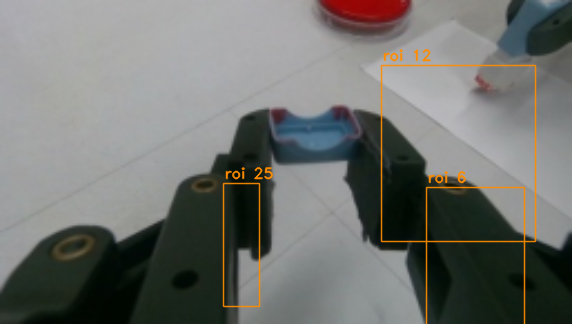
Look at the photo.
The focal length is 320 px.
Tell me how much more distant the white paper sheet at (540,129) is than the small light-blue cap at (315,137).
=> 11.6cm
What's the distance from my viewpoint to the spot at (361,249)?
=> 15.3cm
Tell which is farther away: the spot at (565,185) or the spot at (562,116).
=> the spot at (562,116)
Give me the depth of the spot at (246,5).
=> 27.4cm
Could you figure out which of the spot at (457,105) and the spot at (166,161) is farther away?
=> the spot at (457,105)
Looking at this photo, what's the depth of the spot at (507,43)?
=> 18.9cm
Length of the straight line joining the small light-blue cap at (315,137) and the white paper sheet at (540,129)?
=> 19.4cm
